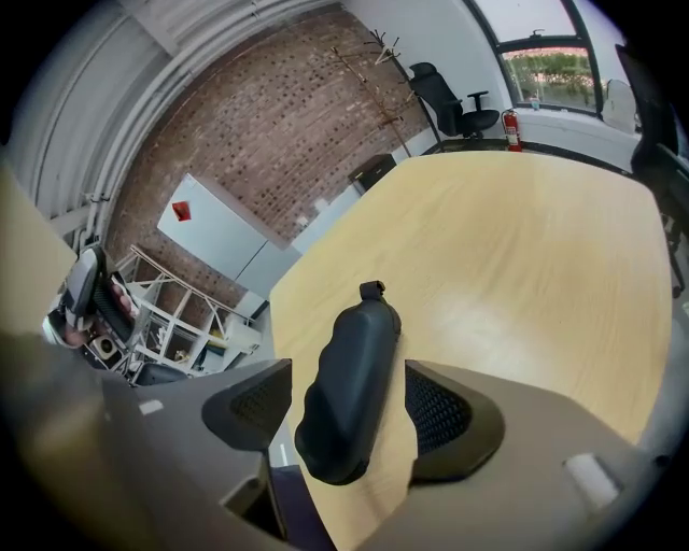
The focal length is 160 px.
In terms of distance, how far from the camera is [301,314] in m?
0.288

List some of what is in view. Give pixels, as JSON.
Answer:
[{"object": "black glasses case", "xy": [350, 378]}]

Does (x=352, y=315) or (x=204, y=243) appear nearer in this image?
(x=352, y=315)

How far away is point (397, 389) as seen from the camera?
0.129 metres

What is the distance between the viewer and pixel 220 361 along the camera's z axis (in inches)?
71.90

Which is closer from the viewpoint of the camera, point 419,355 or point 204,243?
point 419,355

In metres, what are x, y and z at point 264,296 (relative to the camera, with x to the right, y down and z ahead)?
(-0.806, 0.179, 1.532)

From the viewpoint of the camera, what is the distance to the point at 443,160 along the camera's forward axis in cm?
30.7

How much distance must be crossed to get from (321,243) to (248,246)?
1.119 m

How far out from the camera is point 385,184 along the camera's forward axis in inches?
15.65

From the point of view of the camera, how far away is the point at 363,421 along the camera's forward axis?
90 mm

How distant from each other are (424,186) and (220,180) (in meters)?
1.951

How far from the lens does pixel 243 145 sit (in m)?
1.210

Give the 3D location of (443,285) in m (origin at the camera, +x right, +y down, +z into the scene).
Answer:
(0.105, 0.008, 0.161)

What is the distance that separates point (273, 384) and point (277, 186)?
1942 millimetres

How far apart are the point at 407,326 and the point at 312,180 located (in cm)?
192.3

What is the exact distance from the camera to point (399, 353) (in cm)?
14.8

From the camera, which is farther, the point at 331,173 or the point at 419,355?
the point at 331,173
